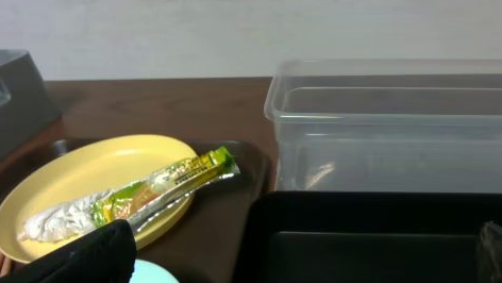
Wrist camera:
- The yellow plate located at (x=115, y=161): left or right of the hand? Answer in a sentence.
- For alignment with the yellow plate, the direction of travel is left.
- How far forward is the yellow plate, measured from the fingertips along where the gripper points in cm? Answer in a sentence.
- Counting only the direction the gripper points, the yellow plate is ahead of the jaw tips by 27.7 centimetres.
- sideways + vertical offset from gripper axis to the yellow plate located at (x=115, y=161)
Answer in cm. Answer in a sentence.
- The sideways and vertical offset from the gripper's axis to the yellow plate located at (x=115, y=161) is 21.9 centimetres to the left and 13.4 centimetres down.
